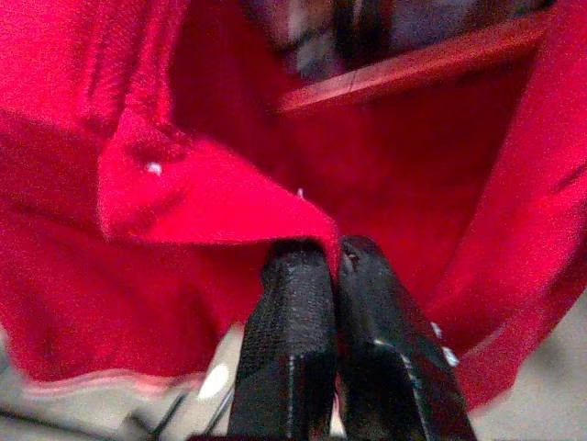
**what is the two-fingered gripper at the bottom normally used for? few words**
grasping and holding objects

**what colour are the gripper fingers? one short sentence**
The gripper fingers are black.

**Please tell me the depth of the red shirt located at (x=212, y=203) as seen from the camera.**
The estimated depth of the red shirt located at (x=212, y=203) from the camera is 7.6 centimeters.

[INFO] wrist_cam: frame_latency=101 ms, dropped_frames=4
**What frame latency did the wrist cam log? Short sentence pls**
The logged frame latency was 101 ms.

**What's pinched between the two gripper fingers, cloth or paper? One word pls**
Cloth

